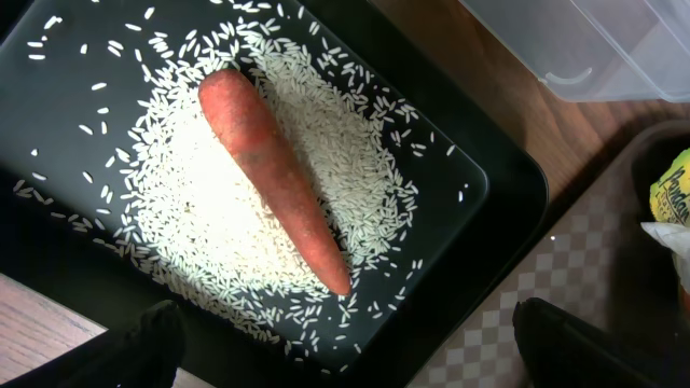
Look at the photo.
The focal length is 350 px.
**Question:** Camera-to-carrot at (x=238, y=114) range?
A. 34 cm
B. 16 cm
**Answer:** B. 16 cm

**Question:** how much left or right till im lined up with the black tray at (x=54, y=262)
A. right by 14 cm
B. left by 14 cm
**Answer:** B. left by 14 cm

**Question:** Sideways move to line up with the carrot at (x=238, y=114), please.
A. left by 5 cm
B. right by 5 cm
**Answer:** A. left by 5 cm

**Question:** Guess how far the black tray at (x=54, y=262) is from the lens.
A. 16 cm
B. 29 cm
C. 51 cm
**Answer:** A. 16 cm

**Question:** need the TCP aimed at the carrot at (x=238, y=114), camera frame up or down?
A. down
B. up
**Answer:** B. up

